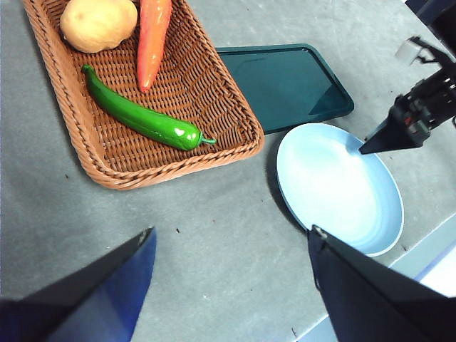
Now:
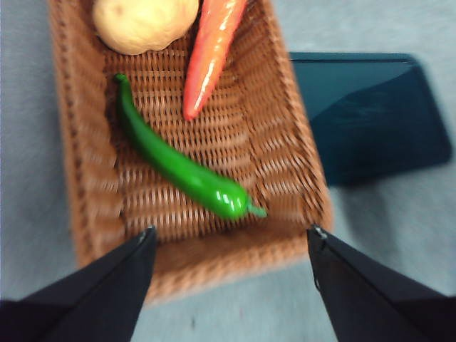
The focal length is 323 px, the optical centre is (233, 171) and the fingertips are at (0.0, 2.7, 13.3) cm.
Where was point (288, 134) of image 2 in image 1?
[220, 88]
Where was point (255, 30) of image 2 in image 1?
[183, 28]
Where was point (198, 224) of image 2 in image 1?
[166, 160]
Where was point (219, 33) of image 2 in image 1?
[156, 28]
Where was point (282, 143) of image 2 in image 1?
[217, 95]
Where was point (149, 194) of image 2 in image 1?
[124, 142]
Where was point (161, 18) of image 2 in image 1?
[111, 19]
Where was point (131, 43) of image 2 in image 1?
[92, 39]
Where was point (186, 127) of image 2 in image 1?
[143, 98]
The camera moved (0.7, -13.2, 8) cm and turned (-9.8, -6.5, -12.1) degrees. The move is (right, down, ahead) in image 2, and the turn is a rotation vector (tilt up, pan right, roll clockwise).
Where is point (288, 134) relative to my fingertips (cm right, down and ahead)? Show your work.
In image 1: (220, 88)
Lens distortion: small
Without the rotation = (220, 88) rotated by (9.8, 6.5, 12.1) degrees = (282, 29)
Shift in y = 29 - 134 = -105 px
Pixels from centre = 29 - 171 = -142 px
Depth = (focal length · move down - pixels from centre · move ahead) / shift = (323 · (-13.2) - (-142) · 8) / (-105) = (-4263.6 - (-1136)) / (-105) = -3127.6 / (-105) = 29.8 cm
Right of the camera = (x - centre x) · depth / focal length = (288 - 233) · 29.8 / 323 = 5.1 cm
Down from the camera = (y - centre y) · depth / focal length = (134 - 171) · 29.8 / 323 = -3.4 cm
From the fingertips = (right, down, depth) - fingertips = (5.1, -3.4, 29.8) - (0.0, 2.7, 13.3) = (5.1, -6.1, 16.5) cm
Would the fingertips close on that exact spot? no
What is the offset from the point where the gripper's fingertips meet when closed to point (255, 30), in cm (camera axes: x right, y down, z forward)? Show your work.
In image 1: (183, 28)
Lens distortion: small
Without the rotation = (183, 28) rotated by (9.8, 6.5, 12.1) degrees = (257, -47)
Shift in y = -47 - 30 = -77 px
Pixels from centre = -47 - 171 = -218 px
Depth = (focal length · move down - pixels from centre · move ahead) / shift = (323 · (-13.2) - (-218) · 8) / (-77) = (-4263.6 - (-1744)) / (-77) = -2519.6 / (-77) = 32.7 cm
Right of the camera = (x - centre x) · depth / focal length = (255 - 233) · 32.7 / 323 = 2.2 cm
Down from the camera = (y - centre y) · depth / focal length = (30 - 171) · 32.7 / 323 = -14.3 cm
From the fingertips = (right, down, depth) - fingertips = (2.2, -14.3, 32.7) - (0.0, 2.7, 13.3) = (2.2, -17.0, 19.4) cm
Would the fingertips close on that exact spot? no
